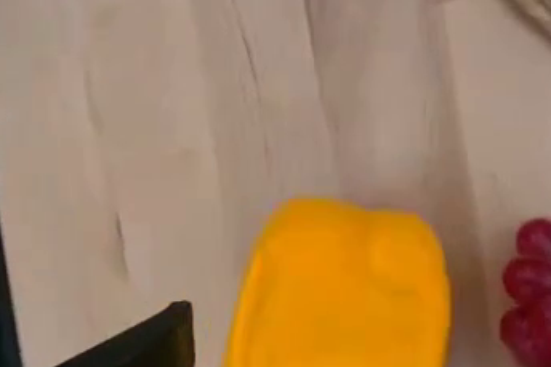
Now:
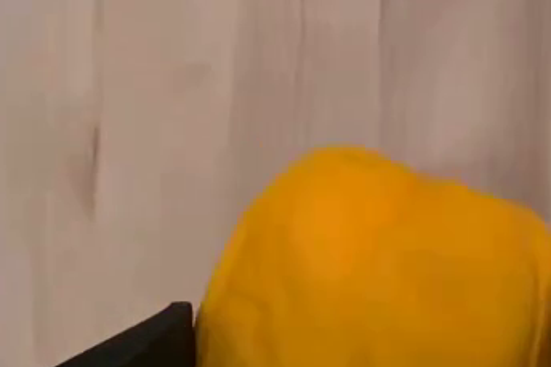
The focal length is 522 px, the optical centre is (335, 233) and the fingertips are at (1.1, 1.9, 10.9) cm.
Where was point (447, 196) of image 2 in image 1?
[386, 223]
